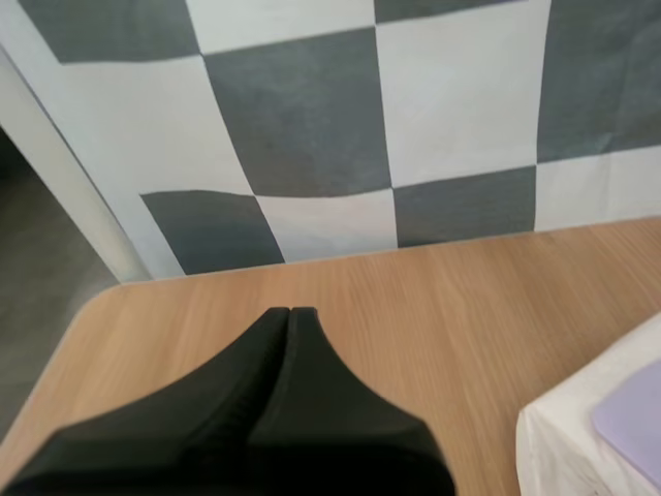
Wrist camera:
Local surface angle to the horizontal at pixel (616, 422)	9°
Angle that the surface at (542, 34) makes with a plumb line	7°
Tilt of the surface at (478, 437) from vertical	90°
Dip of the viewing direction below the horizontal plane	42°
